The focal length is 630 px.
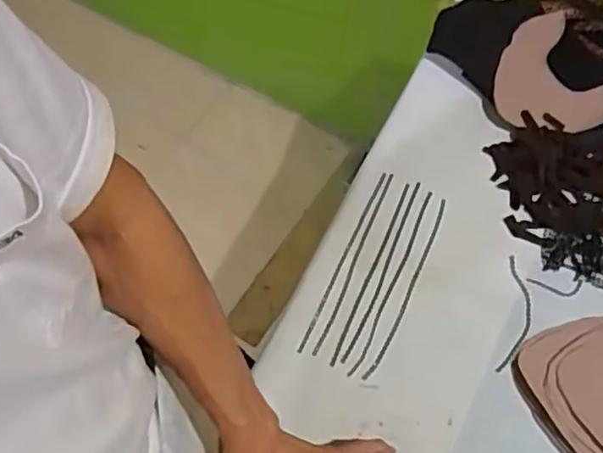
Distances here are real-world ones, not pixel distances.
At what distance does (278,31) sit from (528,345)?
3.815 feet

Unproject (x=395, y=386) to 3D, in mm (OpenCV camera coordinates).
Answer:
(98, 167, 653)

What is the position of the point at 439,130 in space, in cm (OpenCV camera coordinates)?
(17.3, -12.0, 78.0)

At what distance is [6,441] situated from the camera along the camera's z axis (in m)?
0.27

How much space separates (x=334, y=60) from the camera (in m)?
1.58

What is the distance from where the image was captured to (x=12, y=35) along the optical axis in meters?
0.30

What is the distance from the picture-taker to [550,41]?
2.600 feet

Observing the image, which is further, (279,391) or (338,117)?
(338,117)

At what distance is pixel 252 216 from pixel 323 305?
3.334 feet

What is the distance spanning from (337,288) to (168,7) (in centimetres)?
128.1

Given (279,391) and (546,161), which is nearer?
(279,391)

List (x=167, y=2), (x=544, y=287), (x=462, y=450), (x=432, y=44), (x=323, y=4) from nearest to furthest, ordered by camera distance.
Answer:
1. (x=462, y=450)
2. (x=544, y=287)
3. (x=432, y=44)
4. (x=323, y=4)
5. (x=167, y=2)

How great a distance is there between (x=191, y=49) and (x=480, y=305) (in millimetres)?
1392

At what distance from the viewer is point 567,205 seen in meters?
0.72

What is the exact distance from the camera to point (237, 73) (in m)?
1.84

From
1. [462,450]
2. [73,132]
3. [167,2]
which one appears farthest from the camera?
[167,2]

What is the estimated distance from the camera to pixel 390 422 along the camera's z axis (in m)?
0.64

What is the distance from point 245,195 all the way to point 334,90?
1.232 ft

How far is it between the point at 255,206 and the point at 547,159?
1047 mm

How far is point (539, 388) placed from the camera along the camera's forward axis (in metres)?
0.64

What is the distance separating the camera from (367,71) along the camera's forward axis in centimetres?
156.5

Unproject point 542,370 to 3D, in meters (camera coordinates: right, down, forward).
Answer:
(0.251, 0.149, 0.648)

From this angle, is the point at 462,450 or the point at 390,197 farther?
the point at 390,197
